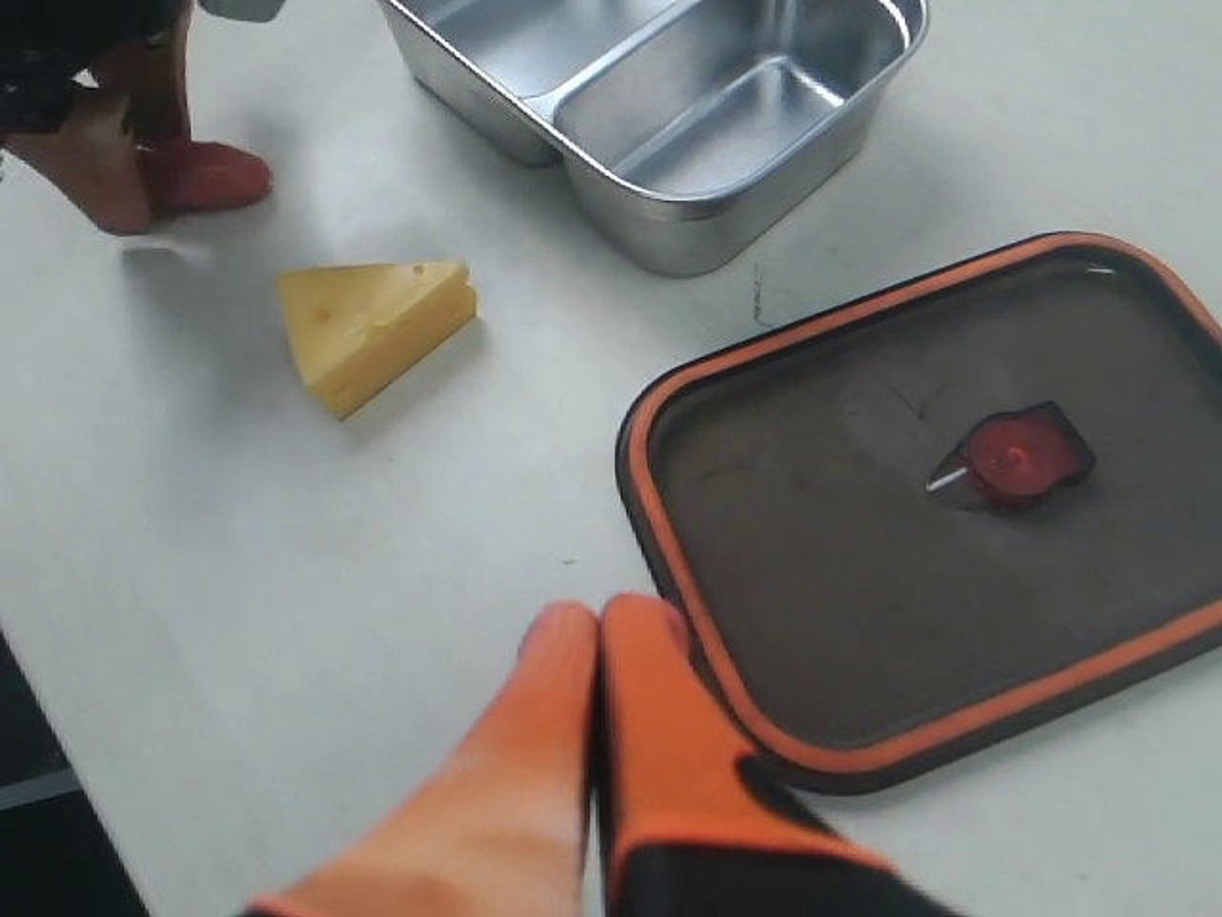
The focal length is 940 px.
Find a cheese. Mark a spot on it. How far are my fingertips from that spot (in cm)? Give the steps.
Where the fingertips would meet: pixel (603, 667), depth ≈ 12.0 cm
Cheese: pixel (373, 321), depth ≈ 33.3 cm
Forward = object depth − fingertip depth = 33.3 − 12.0 = 21.3 cm
Right of the fingertips ≈ -8.2 cm
Down from the fingertips ≈ -6.5 cm
Straight-line distance = √(forward² + right² + down²) = √(21.3² + (-8.2)² + (-6.5)²) = 23.7 cm
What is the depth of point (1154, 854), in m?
0.271
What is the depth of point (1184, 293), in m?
0.347
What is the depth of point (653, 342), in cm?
36.4
